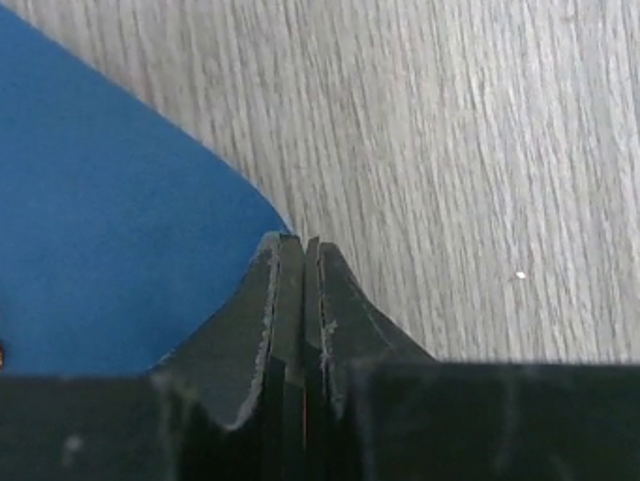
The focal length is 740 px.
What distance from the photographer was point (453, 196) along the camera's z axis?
172 millimetres

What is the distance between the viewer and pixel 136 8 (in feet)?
0.542

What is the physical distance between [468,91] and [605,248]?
0.049 metres

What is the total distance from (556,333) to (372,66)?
0.077 m

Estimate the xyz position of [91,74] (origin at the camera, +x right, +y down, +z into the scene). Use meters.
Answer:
(-0.053, -0.039, 0.168)

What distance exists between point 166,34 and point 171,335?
0.071 m

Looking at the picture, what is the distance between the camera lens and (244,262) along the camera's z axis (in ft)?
0.578

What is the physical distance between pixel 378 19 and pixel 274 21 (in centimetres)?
2.4

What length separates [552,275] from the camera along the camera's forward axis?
17.5 cm

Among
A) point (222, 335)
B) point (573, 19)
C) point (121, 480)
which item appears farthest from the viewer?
point (573, 19)

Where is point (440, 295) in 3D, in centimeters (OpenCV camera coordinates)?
(2.8, 1.3, 17.7)

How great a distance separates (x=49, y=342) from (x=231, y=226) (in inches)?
2.09

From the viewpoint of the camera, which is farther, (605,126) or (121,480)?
(605,126)

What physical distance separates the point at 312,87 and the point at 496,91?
4.2 cm

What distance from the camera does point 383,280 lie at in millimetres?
177

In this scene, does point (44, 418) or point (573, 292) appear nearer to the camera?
point (44, 418)

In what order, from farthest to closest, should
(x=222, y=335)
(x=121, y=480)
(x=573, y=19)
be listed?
1. (x=573, y=19)
2. (x=222, y=335)
3. (x=121, y=480)

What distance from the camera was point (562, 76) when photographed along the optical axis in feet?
0.544

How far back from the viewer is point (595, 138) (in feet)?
0.553

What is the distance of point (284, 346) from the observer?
0.316 ft

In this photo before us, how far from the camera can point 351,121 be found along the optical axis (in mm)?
169

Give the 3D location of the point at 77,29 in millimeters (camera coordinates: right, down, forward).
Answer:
(-56, -49, 167)

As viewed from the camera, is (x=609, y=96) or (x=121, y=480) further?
(x=609, y=96)
